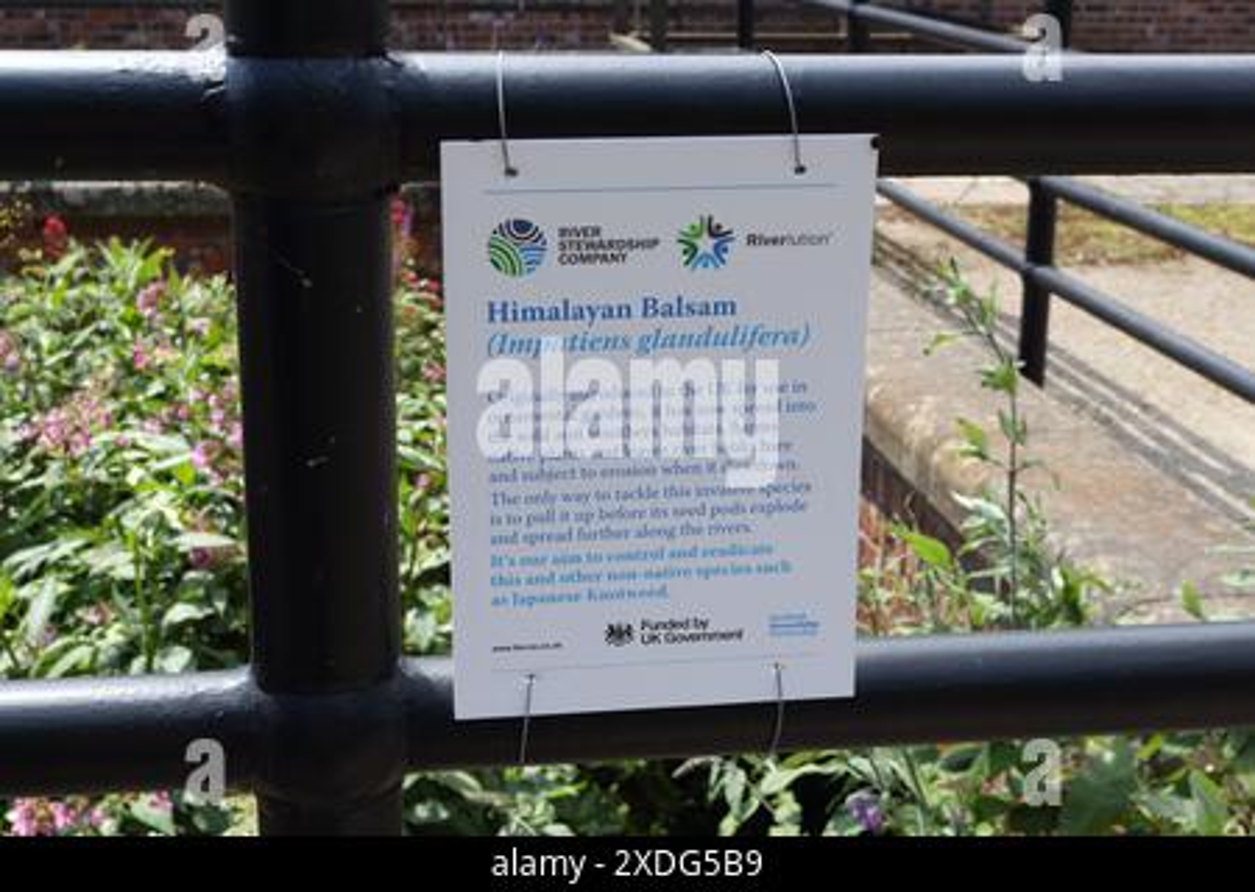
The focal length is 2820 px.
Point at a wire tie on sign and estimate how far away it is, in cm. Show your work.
Pixel: (793, 112)
Edge pixels: (771, 51), (801, 174)
Span in pixels = √((801 − 771)² + (174 − 51)²) = 127 px
Real span ≈ 6.5 cm
Depth = focal length × real span ÷ span in pixels = 2820 × 6.5 ÷ 127 = 144.3 cm
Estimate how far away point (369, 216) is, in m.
1.429
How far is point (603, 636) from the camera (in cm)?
148.4
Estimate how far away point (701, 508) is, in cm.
147.6
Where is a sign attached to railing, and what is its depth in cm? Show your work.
Pixel: (653, 416)
Edge pixels: (637, 706), (670, 143)
Span in pixels = √((670 − 637)² + (706 − 143)²) = 564 px
Real span ≈ 29.3 cm
Depth = focal length × real span ÷ span in pixels = 2820 × 29.3 ÷ 564 = 146.5 cm
